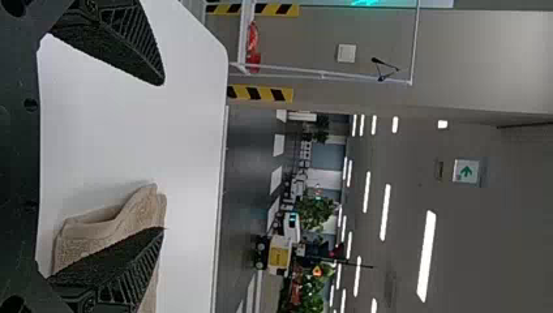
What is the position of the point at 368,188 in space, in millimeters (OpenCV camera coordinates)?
(2715, 981, 8358)

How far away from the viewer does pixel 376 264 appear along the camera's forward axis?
674.8cm

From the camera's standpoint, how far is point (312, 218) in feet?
30.162

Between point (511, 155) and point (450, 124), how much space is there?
127.0 centimetres

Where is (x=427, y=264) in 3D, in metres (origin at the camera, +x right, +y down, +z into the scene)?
(2.072, 1.500, 3.862)

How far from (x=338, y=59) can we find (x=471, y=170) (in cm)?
188.7

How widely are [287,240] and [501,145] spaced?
13.415 feet

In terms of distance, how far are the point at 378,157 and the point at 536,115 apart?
577.8 cm

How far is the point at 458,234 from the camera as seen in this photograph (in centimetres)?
318.4

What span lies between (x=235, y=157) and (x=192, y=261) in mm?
3300

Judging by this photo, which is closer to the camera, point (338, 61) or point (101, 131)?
point (101, 131)

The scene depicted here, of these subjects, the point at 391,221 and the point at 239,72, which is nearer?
the point at 239,72

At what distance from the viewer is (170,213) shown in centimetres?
42.9

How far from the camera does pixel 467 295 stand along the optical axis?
2.903 m

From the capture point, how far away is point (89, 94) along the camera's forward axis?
10.25 inches

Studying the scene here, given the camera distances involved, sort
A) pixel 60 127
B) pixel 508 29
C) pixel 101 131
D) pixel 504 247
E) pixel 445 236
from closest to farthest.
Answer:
pixel 60 127 → pixel 101 131 → pixel 508 29 → pixel 504 247 → pixel 445 236

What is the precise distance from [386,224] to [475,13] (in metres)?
5.104

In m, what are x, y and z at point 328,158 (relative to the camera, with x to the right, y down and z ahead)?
(2.305, 0.140, 12.726)

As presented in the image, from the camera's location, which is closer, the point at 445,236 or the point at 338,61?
the point at 338,61

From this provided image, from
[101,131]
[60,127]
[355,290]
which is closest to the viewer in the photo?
[60,127]

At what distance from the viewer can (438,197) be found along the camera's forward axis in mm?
3766

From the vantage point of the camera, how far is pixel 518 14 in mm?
1872

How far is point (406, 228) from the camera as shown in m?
4.961
